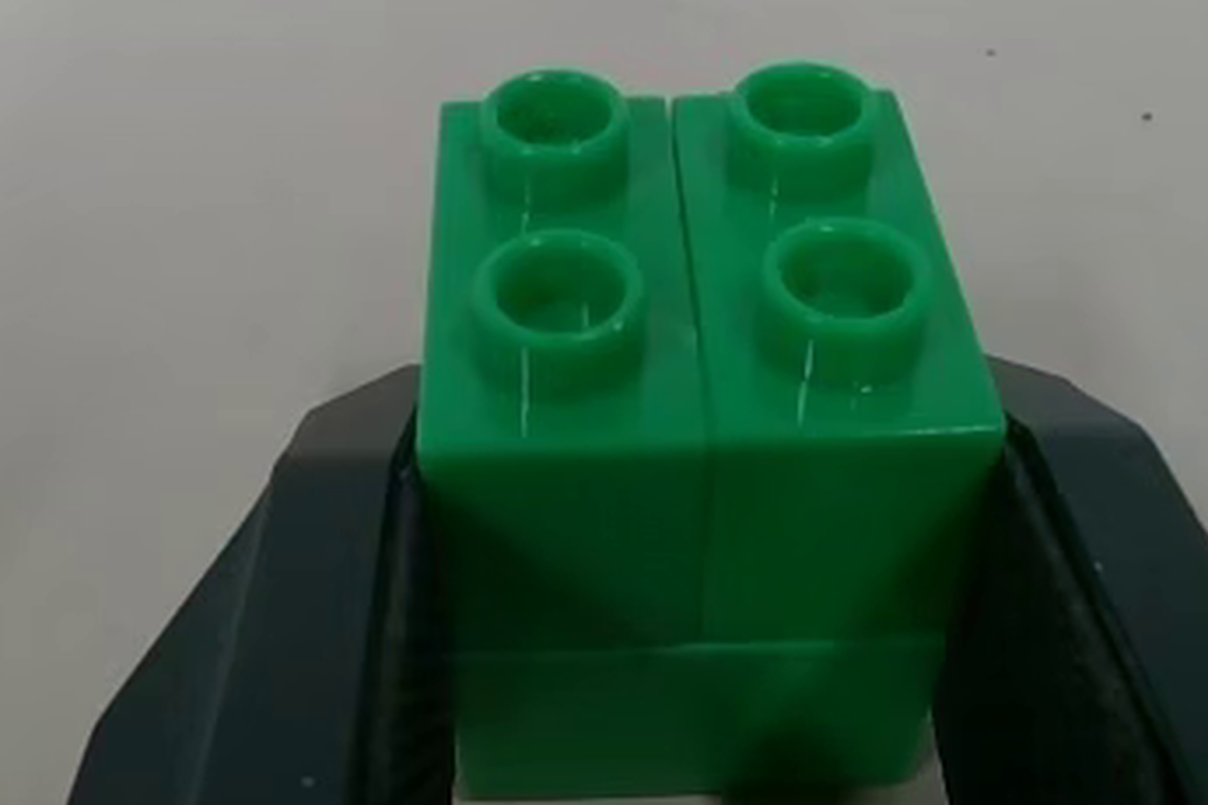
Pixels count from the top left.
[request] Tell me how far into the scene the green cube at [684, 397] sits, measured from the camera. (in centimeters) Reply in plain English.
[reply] From the lens, the green cube at [684, 397] is about 7.6 cm away.
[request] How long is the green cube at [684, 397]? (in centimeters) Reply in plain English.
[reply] Physically, the green cube at [684, 397] is about 4.7 cm in length.
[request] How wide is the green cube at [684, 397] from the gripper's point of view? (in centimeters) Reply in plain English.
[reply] The green cube at [684, 397] has a width of 3.2 cm.
